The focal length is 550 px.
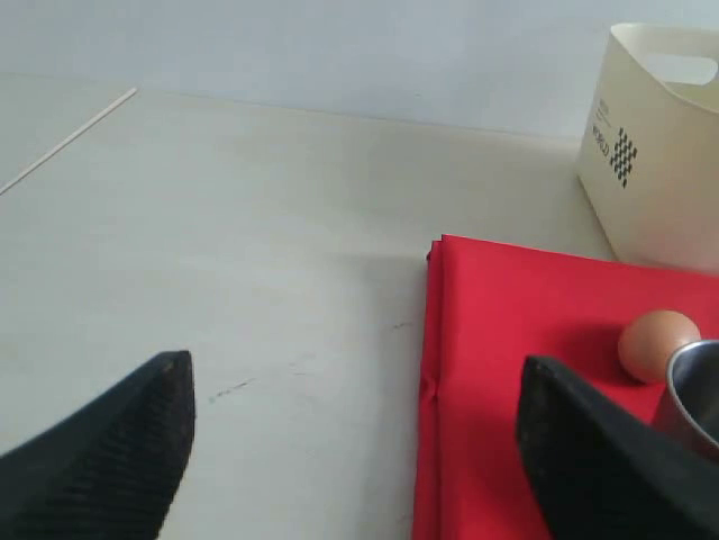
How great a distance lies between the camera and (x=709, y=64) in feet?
1.891

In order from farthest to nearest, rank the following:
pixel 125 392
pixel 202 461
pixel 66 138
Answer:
pixel 66 138, pixel 202 461, pixel 125 392

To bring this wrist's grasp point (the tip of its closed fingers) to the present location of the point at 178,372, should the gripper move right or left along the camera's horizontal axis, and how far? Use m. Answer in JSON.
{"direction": "left", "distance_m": 0.036}

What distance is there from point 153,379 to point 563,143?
24.97 inches

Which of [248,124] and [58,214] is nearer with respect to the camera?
[58,214]

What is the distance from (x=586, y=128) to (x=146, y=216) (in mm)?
415

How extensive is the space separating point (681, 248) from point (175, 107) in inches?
21.88

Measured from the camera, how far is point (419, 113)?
67.5cm

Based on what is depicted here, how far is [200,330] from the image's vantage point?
1.222 ft

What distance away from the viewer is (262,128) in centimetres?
64.1

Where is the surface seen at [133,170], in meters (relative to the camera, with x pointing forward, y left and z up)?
(0.544, 0.219, 0.073)

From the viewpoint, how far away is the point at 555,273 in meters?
0.396

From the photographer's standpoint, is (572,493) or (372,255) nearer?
(572,493)

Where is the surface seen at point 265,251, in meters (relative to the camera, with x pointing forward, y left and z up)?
(0.449, 0.075, -0.005)

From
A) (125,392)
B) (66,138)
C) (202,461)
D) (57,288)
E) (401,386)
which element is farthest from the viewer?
(66,138)

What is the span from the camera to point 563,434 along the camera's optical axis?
99mm

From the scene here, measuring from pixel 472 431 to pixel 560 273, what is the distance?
0.527 feet

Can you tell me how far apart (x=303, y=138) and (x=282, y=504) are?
427mm

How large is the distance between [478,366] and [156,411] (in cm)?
24.9

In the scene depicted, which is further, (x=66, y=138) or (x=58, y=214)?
(x=66, y=138)

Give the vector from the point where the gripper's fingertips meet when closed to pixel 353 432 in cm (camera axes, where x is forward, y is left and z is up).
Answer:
(19.4, 0.4, -7.4)

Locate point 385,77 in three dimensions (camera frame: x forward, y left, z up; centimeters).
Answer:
(65.6, -3.4, 19.9)

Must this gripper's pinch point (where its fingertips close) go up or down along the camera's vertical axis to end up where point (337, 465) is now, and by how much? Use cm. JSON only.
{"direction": "down", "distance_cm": 8.6}

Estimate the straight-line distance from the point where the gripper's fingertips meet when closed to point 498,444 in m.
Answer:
0.187

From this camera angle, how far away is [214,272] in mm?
423

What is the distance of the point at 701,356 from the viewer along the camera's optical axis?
10.05 inches

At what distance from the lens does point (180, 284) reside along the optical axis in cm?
41.0
